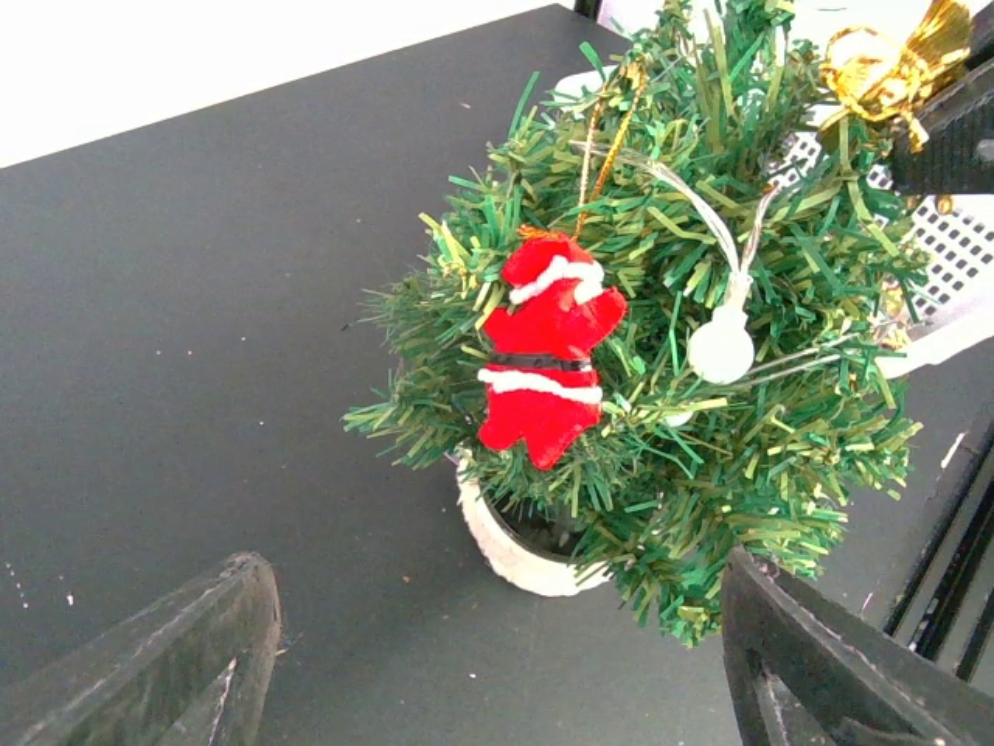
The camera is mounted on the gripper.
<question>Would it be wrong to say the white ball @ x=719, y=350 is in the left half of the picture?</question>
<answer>Yes</answer>
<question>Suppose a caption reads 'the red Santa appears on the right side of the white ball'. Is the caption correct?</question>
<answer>No</answer>
